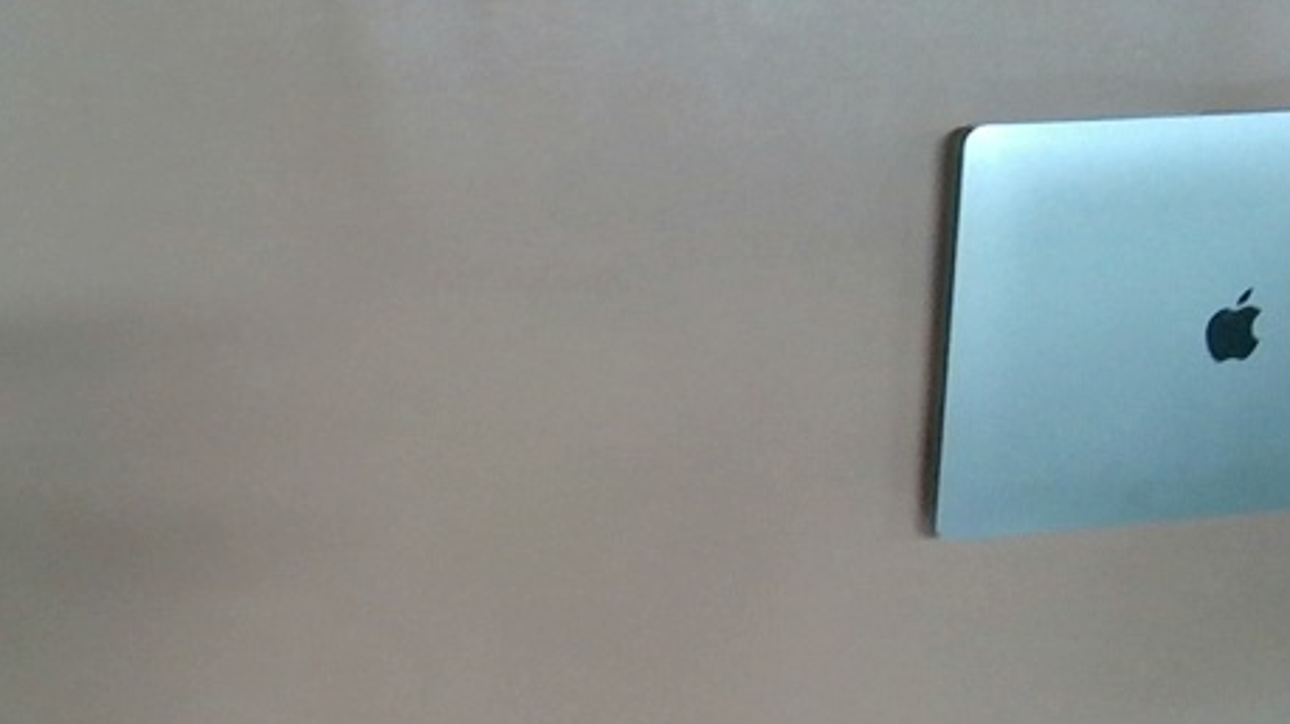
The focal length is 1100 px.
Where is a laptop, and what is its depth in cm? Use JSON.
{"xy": [1173, 288], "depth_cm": 54.7}
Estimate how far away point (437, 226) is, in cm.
50.2
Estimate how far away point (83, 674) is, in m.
0.542
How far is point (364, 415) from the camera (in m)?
0.522
